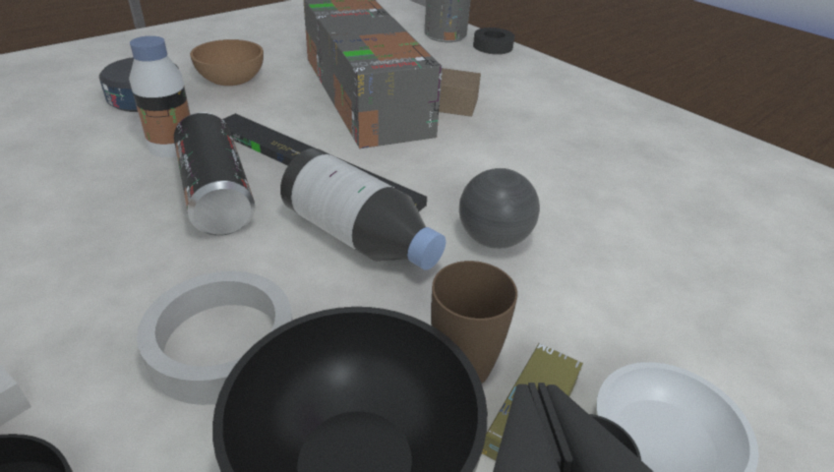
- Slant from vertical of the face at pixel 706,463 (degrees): 90
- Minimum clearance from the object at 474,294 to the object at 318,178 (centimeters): 5.5
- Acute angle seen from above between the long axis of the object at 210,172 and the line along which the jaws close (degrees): 66
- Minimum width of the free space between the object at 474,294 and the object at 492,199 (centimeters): 8.6
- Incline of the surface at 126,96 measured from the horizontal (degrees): 90
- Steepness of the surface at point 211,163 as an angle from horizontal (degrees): 0
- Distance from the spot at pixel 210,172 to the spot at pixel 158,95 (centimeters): 13.2
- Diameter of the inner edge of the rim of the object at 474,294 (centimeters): 4.9
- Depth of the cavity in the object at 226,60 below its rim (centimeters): 3.0
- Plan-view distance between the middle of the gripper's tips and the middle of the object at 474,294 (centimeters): 15.2
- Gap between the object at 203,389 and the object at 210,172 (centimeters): 6.8
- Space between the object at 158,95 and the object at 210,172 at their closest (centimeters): 1.5
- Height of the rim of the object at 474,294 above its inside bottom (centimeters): 6.9
